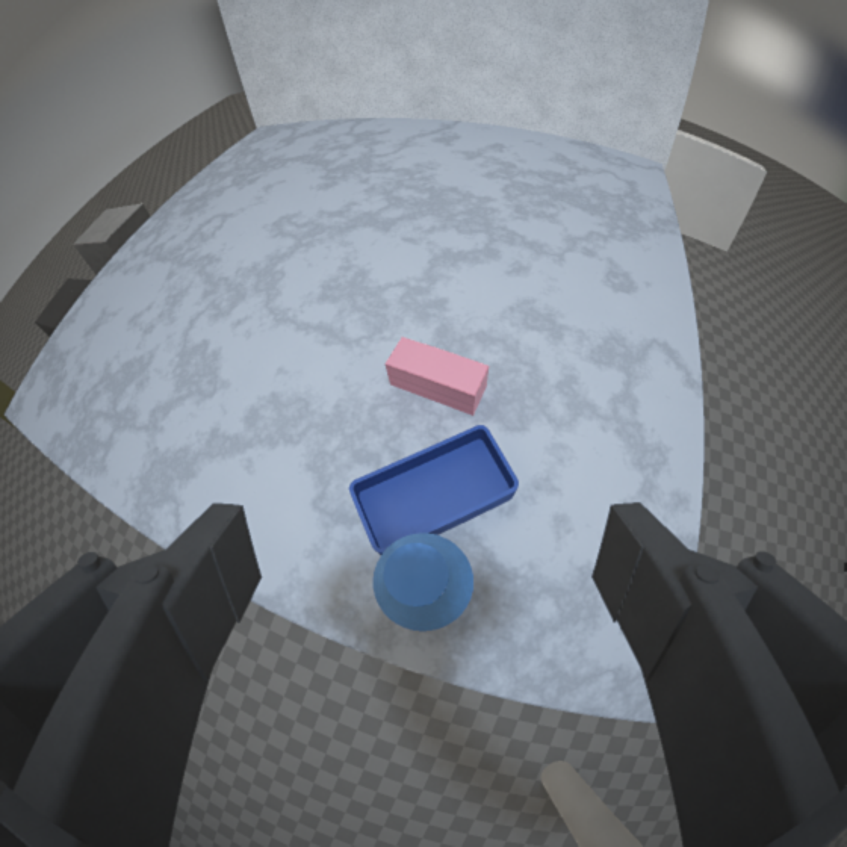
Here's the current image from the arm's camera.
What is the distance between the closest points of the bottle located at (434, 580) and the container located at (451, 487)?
0.5 inches
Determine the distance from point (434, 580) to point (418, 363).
9.2 inches
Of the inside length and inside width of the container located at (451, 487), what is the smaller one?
2.4 inches
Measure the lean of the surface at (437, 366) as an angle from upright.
90°
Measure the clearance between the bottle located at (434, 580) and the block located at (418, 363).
5.5 inches
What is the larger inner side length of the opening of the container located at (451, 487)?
4.9 inches
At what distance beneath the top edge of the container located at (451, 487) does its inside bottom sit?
0.9 inches
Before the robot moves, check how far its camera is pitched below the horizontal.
63°
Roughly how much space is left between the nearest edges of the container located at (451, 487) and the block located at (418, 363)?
0.9 inches
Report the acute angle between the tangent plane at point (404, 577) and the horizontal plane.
0°
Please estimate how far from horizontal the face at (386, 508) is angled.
0°
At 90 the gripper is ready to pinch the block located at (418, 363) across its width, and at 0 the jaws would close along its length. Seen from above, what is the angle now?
25°
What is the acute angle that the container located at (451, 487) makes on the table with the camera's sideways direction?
24°
